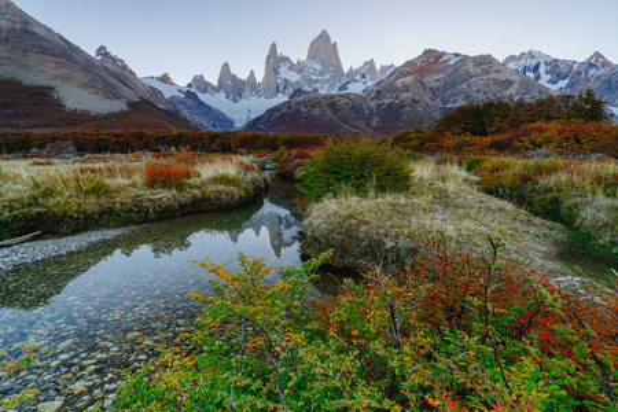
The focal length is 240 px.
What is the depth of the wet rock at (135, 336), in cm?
346.7
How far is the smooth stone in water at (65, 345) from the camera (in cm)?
321.5
